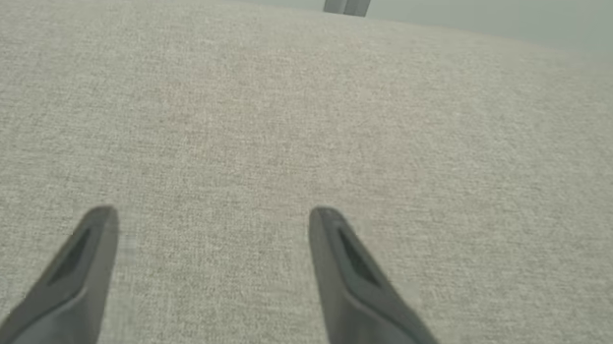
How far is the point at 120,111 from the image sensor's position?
0.758 ft

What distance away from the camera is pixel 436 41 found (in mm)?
405

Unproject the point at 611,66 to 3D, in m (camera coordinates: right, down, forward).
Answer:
(0.244, -0.085, 0.449)

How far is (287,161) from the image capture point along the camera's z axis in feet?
0.76

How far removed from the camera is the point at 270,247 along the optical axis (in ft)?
0.62

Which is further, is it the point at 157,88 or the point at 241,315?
the point at 157,88

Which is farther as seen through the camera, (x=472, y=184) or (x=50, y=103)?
(x=472, y=184)

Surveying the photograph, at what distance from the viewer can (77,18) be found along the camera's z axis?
30.5 centimetres

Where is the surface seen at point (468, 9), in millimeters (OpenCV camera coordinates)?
(235, -242, 788)

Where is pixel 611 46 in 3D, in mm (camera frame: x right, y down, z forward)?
(467, -194, 860)

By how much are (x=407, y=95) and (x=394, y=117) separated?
0.03 metres

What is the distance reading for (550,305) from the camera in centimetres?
20.6

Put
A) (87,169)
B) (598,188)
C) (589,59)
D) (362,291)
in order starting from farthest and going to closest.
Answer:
(589,59) → (598,188) → (87,169) → (362,291)

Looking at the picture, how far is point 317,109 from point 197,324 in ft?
0.49

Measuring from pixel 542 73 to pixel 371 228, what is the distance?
24.9cm

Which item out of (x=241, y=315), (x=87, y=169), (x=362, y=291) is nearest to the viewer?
(x=362, y=291)

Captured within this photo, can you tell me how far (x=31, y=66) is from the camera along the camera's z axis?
245 millimetres

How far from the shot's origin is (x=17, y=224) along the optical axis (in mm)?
166

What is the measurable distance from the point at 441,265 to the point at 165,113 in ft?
0.48

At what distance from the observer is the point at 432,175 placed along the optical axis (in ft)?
0.82

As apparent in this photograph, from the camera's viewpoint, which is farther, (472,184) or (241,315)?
(472,184)

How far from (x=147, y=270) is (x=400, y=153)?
0.474 ft

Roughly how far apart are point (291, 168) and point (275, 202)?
2.5cm
